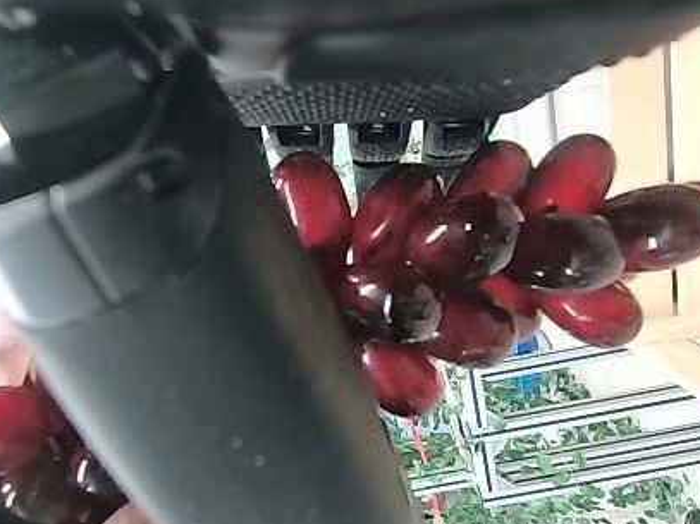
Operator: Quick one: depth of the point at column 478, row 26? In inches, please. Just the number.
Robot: 2.3
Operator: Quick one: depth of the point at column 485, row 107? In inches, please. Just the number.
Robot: 3.5
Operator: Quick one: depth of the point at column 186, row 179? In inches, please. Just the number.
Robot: 2.3
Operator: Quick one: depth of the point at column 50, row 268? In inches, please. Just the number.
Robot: 2.2
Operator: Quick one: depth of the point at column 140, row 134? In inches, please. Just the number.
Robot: 2.2
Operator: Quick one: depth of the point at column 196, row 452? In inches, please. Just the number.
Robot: 2.7
